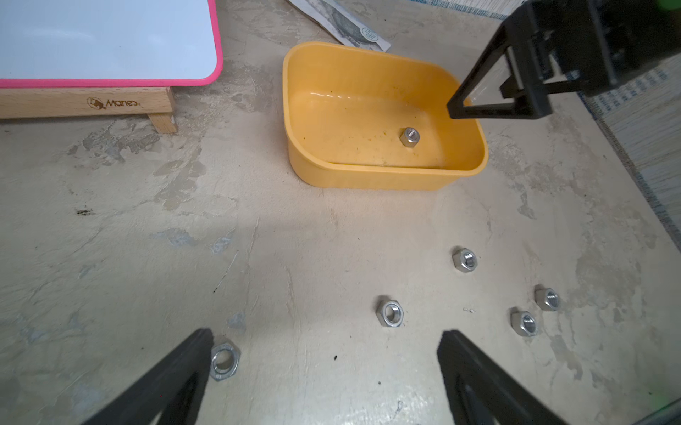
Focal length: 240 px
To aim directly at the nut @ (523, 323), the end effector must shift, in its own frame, down.
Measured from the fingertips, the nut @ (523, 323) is 29.6 centimetres away.
